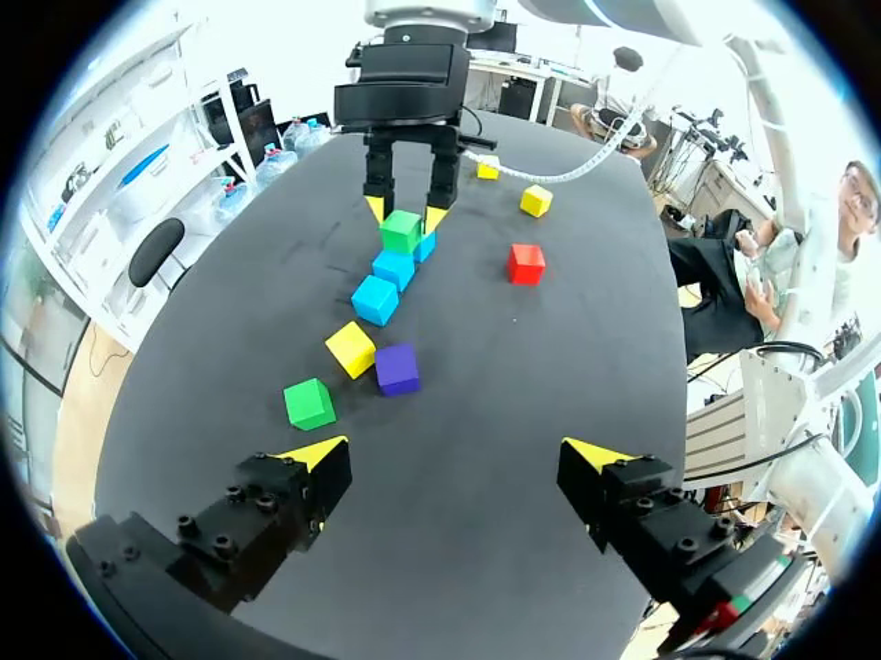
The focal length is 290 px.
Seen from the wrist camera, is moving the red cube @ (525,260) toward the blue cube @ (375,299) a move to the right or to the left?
left
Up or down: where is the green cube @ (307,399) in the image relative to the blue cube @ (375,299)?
down
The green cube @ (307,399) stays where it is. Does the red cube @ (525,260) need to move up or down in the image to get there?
down
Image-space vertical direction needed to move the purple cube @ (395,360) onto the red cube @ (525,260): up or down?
up
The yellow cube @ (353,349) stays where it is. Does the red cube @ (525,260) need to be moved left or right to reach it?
left
